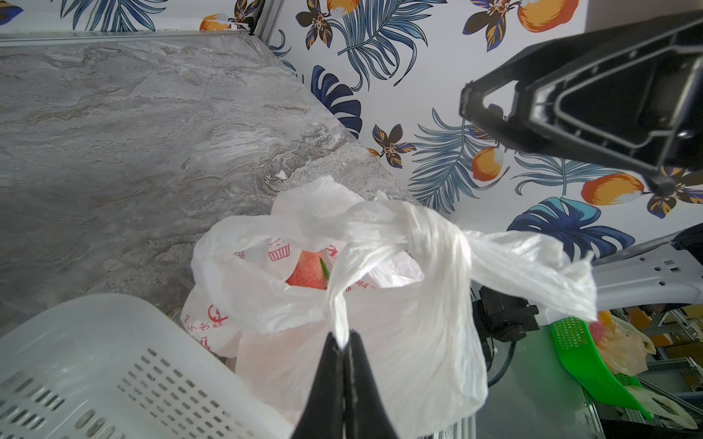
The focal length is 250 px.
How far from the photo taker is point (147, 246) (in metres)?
0.269

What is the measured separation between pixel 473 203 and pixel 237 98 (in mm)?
627

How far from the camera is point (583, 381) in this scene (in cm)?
64.9

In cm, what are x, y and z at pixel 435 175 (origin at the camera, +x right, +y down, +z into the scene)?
(25.0, -8.6, 68.6)

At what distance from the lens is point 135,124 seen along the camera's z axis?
32.9 centimetres

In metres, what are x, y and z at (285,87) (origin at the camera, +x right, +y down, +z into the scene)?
(-0.145, -0.265, 0.582)

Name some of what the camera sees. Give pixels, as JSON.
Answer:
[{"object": "knot", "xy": [422, 232]}, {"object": "peach", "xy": [305, 270]}]

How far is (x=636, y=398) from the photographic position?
60.0 centimetres

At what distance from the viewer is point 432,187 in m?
0.708

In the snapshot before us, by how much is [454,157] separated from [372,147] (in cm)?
22.8

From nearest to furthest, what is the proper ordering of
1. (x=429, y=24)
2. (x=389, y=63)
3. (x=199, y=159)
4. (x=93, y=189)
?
1. (x=93, y=189)
2. (x=199, y=159)
3. (x=429, y=24)
4. (x=389, y=63)

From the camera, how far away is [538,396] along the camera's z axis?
1.787 ft

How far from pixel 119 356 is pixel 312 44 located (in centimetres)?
69.0

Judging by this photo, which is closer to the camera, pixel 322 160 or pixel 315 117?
pixel 322 160

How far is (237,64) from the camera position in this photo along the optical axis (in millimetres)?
520

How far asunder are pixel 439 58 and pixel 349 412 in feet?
2.109

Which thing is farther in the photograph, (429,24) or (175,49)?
(429,24)

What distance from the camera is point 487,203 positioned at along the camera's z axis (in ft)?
2.183
